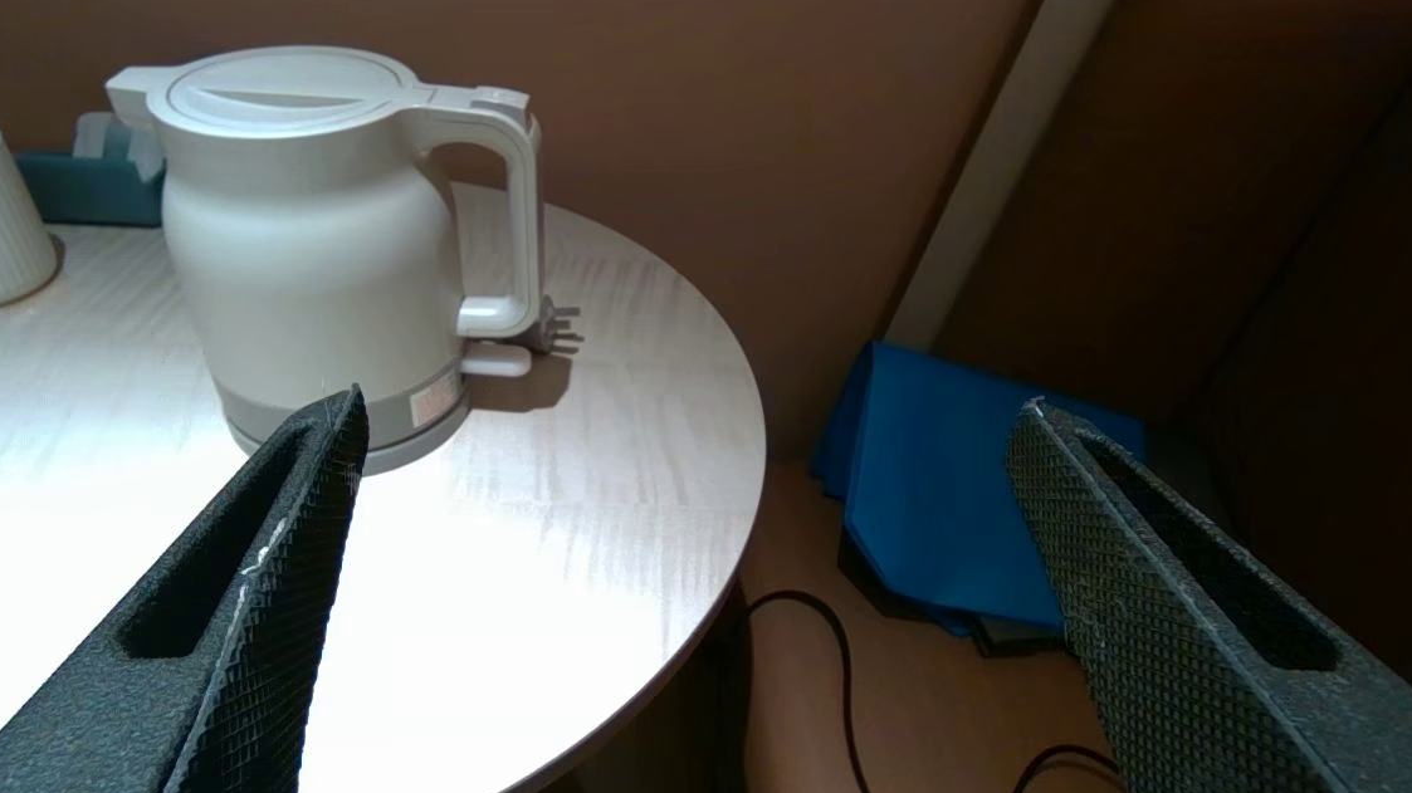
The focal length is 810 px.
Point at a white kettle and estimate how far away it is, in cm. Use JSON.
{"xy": [318, 236], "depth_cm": 32.9}
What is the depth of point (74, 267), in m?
0.533
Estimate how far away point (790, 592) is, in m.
0.729
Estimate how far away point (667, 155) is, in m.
0.695
